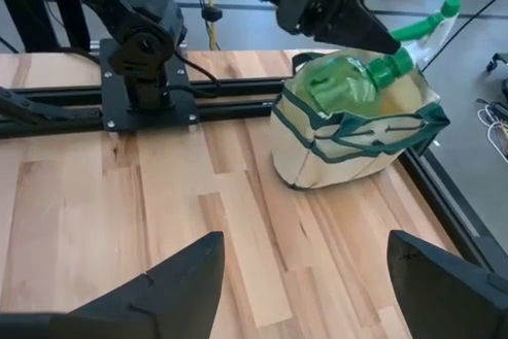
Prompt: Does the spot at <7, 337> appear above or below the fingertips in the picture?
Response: Below

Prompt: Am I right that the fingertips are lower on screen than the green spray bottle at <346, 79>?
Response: Yes

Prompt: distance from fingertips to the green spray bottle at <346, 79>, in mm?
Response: Roughly 309 millimeters

